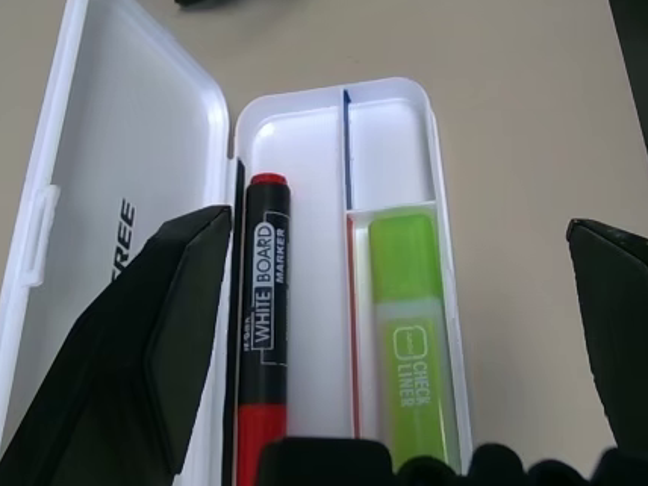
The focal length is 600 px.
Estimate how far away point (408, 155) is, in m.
0.26
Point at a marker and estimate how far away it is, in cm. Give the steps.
Position in the image: (262, 374)
Edge pixels: (242, 338), (287, 338)
Apparent size = 287 − 242 = 45 px
Physical size ≈ 1.6 cm
Depth = focal length × physical size / apparent size = 600 × 1.6 / 45 = 21.3 cm
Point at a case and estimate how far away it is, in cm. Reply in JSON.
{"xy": [132, 156], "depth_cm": 20.8}
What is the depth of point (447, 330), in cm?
21.8
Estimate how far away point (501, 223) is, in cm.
24.0
